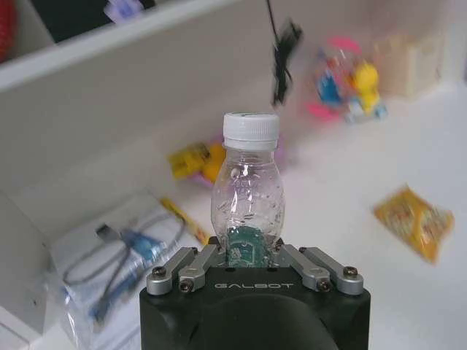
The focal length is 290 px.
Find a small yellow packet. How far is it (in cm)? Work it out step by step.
Location: (419, 222)
Opposite edges: (401, 238), (429, 204)
Size in pixels = √((429 − 401)² + (238 − 204)²) = 44 px
Real size ≈ 5.6 cm
Distance = focal length × real size / size in pixels = 290 × 5.6 / 44 = 36.9 cm
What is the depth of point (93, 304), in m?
0.413
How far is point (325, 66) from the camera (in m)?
0.641
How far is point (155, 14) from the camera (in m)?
0.330
